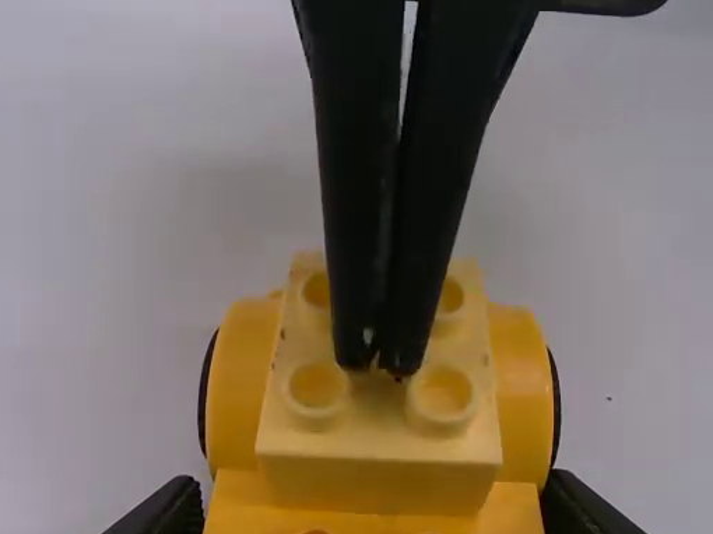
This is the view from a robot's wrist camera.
What vertical offset, in the gripper frame, lies between the yellow block seen at <353, 442> and the gripper's approach axis? Answer in inches. up by 1.0
How far do I shift left or right to line up with the yellow block seen at <353, 442>? Answer in inches. left by 0.1
